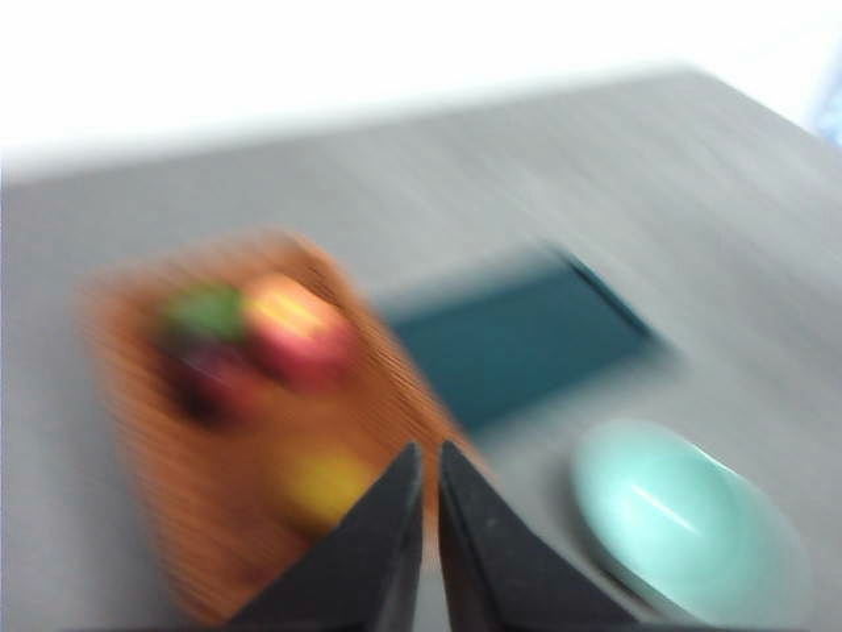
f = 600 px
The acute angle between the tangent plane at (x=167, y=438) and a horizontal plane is 68°.
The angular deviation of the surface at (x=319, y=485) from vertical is 76°.
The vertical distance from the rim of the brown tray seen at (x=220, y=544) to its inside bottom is 6 cm.
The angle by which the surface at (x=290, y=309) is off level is 6°.
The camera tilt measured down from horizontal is 46°.
